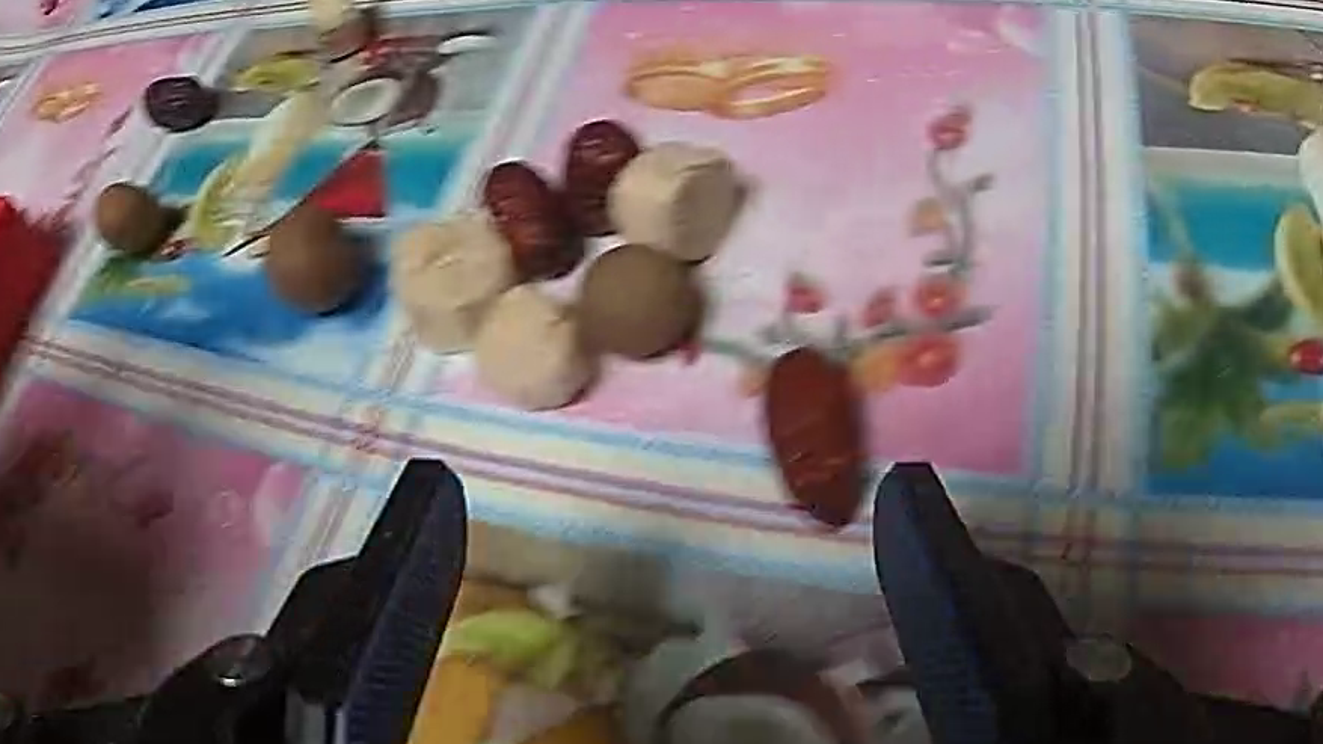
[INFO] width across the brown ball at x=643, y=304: 24 mm
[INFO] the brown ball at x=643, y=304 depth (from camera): 176 mm
